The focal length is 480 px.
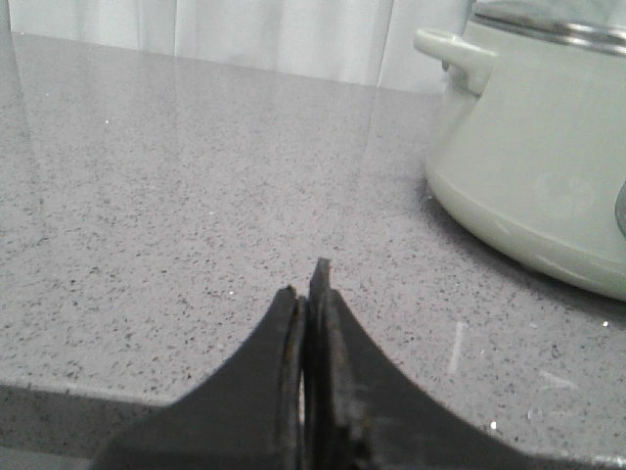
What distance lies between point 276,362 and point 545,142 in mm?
228

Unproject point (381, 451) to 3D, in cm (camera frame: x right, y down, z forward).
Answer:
(0.8, 2.7, 5.5)

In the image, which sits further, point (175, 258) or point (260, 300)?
point (175, 258)

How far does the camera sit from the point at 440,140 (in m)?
0.33

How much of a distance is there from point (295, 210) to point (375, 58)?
0.48 meters

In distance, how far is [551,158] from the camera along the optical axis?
257mm

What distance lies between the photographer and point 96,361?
196 millimetres

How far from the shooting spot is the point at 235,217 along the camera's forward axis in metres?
0.32

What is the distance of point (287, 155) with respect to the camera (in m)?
0.44

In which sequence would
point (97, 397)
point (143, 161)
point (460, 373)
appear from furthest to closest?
point (143, 161) → point (460, 373) → point (97, 397)

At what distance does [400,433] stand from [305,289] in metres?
0.20

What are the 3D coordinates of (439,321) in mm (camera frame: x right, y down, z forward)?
(65, 56, 248)

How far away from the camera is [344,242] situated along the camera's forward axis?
309mm

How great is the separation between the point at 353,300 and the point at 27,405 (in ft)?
0.49

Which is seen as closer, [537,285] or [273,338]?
[273,338]

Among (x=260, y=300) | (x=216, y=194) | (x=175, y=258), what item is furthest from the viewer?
(x=216, y=194)

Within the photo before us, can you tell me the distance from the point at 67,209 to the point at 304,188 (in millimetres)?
166

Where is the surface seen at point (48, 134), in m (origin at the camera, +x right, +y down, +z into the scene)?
(-0.224, -0.066, 0.409)

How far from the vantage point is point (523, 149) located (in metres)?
0.27

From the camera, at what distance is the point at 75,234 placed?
278 millimetres

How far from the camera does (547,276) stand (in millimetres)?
304

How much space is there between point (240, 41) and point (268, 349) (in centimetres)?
73.6

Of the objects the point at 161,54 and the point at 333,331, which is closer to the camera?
the point at 333,331
